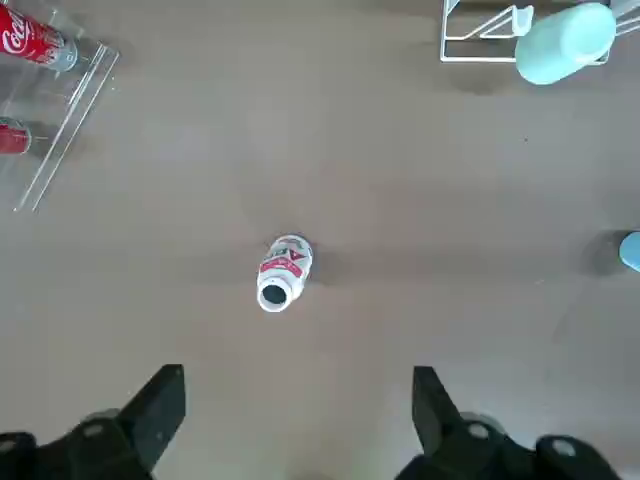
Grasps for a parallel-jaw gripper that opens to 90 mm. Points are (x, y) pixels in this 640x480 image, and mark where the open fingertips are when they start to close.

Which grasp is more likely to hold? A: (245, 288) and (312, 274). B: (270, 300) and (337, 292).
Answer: A

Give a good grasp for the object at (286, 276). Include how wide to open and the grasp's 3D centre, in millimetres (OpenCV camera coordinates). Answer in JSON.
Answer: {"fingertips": [[244, 292], [313, 272]], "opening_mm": 89, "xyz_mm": [-52, 44, 470]}

